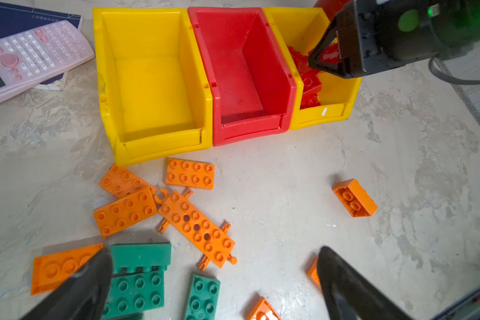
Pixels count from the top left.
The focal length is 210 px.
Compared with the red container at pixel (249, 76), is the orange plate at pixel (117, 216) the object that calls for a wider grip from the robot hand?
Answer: no
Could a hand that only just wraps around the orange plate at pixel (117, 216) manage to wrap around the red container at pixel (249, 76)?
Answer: no
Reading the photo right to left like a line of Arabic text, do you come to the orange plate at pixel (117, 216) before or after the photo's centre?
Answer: after
